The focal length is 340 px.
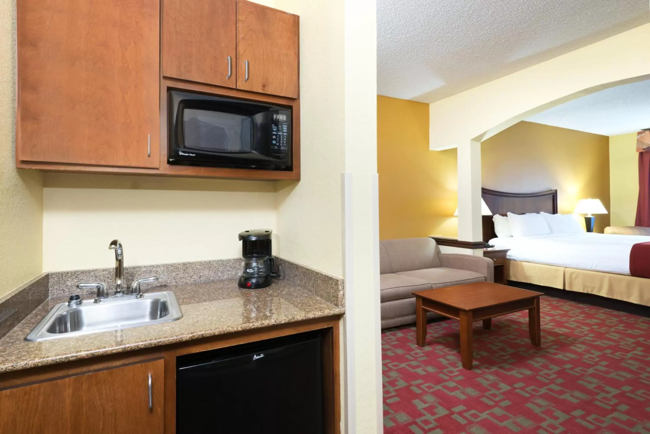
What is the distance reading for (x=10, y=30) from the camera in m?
1.28

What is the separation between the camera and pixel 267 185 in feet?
6.93

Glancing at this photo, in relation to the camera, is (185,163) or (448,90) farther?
(448,90)

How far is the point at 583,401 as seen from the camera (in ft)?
6.86

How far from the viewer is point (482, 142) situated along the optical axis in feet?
17.7

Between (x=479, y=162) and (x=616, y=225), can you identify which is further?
(x=616, y=225)

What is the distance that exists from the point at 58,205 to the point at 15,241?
0.38m

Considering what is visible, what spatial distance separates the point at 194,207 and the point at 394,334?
88.7 inches

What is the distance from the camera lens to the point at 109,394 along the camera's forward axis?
1071 mm

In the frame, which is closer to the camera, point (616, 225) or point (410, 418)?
point (410, 418)

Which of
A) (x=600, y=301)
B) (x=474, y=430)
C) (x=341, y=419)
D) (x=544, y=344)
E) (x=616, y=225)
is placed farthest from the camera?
(x=616, y=225)

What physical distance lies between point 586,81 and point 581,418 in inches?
118

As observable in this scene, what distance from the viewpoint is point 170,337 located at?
113 centimetres

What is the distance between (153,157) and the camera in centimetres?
150

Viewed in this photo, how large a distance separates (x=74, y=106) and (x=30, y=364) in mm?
953

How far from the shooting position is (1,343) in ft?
3.55

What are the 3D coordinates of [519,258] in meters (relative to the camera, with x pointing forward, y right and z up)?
(4.82, 2.73, -0.58)

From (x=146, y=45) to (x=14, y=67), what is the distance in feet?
1.56

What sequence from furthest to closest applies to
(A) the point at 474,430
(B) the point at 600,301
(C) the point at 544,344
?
(B) the point at 600,301, (C) the point at 544,344, (A) the point at 474,430

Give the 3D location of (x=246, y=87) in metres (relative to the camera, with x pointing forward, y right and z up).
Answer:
(1.65, -0.38, 0.62)

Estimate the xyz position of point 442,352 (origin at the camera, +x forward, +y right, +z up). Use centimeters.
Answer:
(284, 97, -112)

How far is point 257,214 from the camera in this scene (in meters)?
2.08

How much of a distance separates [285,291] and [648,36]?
145 inches
